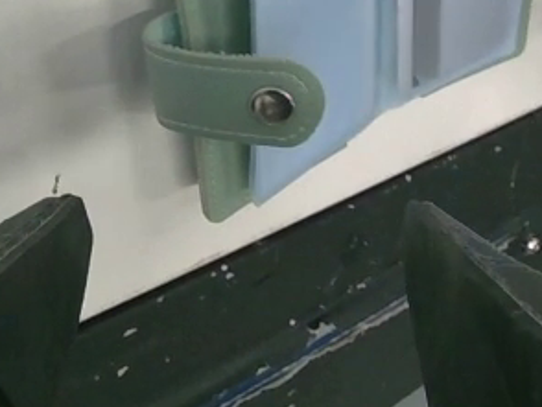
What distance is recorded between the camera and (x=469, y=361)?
9.9cm

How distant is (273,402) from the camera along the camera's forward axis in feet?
0.956

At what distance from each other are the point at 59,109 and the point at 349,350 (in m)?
0.180

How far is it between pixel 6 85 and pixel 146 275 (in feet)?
0.257

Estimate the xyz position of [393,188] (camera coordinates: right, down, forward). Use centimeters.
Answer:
(4.7, -0.6, 28.0)

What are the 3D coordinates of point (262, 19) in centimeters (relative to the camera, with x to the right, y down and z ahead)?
(-0.2, -4.5, 17.2)

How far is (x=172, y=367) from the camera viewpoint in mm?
248

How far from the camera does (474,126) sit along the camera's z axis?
0.967ft

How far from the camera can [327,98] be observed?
208mm

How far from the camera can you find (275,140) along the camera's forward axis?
0.160m

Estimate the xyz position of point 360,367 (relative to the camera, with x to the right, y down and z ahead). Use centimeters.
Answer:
(3.9, 7.0, 32.1)

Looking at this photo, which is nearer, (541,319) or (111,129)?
(541,319)

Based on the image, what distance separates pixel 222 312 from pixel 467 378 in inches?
6.16

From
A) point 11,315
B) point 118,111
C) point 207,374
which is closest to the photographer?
point 11,315

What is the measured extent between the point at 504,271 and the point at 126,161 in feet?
0.387

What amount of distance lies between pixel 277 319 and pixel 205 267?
4.8 centimetres

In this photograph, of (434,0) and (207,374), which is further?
(207,374)

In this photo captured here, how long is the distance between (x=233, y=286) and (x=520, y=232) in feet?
0.576

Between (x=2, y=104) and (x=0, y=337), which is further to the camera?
(x=2, y=104)

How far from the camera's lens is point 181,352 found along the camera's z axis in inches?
9.73

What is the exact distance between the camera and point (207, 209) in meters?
0.198

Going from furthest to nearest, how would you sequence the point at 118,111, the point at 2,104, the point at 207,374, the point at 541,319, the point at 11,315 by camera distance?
the point at 207,374 > the point at 118,111 > the point at 2,104 > the point at 11,315 > the point at 541,319

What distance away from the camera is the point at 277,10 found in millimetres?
176
